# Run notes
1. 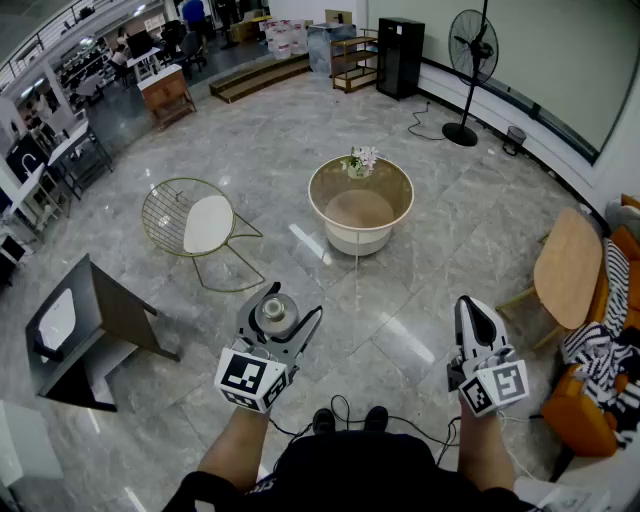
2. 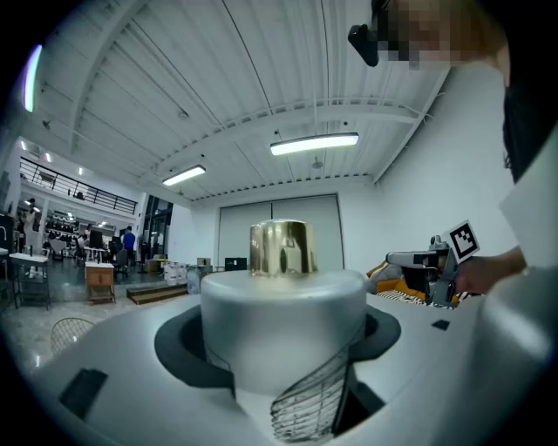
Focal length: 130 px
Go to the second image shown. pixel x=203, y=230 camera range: 3.88 m
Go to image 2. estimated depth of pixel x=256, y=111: 1.38 m
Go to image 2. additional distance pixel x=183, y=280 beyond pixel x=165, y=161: 1.35 m
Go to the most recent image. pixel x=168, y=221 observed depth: 4.60 m
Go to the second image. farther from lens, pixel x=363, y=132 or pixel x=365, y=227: pixel x=365, y=227
